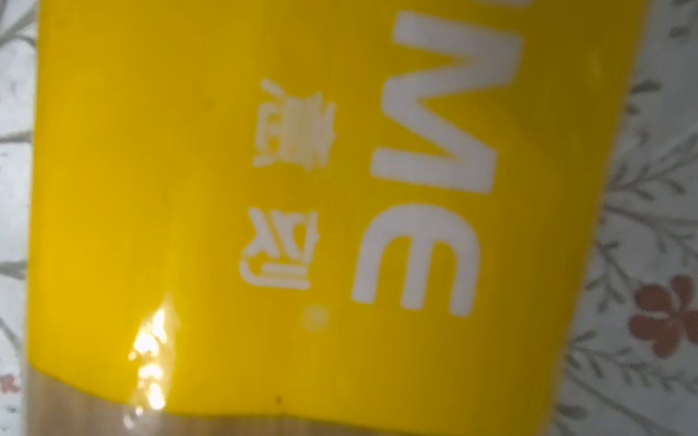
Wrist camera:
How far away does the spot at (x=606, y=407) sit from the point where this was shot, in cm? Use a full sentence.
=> Along the camera's viewing axis, the spot at (x=606, y=407) is 9.5 cm out.
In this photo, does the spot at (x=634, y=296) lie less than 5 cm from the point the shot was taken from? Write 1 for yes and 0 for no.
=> 0
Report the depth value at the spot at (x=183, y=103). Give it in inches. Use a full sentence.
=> The camera sees the spot at (x=183, y=103) at a depth of 2.3 in.
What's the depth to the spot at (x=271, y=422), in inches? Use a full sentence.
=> The distance from the camera to the spot at (x=271, y=422) is 2.3 in.
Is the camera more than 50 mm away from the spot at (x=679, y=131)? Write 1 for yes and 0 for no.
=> 1
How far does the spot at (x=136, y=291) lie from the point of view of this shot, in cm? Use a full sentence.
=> From where the picture was taken, the spot at (x=136, y=291) is about 5.7 cm away.
